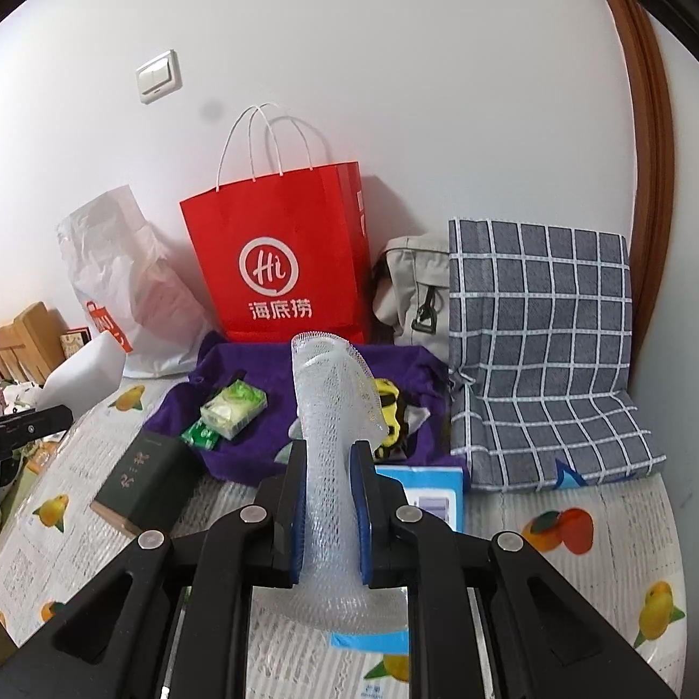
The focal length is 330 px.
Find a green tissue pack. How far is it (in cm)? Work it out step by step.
Pixel: (234, 408)
Edges: (209, 430), (255, 387)
Span in the image = sqrt((255 - 209)^2 + (430 - 387)^2) = 63 px
True span ≈ 8.2 cm
Depth = focal length * true span / span in the image = 330 * 8.2 / 63 = 43.0 cm
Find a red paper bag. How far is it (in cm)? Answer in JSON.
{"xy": [280, 257], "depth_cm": 41.2}
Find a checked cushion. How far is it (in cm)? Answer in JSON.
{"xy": [543, 343], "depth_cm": 33.4}
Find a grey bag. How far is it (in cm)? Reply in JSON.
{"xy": [412, 290], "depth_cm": 42.3}
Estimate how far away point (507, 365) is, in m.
0.348
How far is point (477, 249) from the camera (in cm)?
31.8
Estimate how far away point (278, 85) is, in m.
0.361
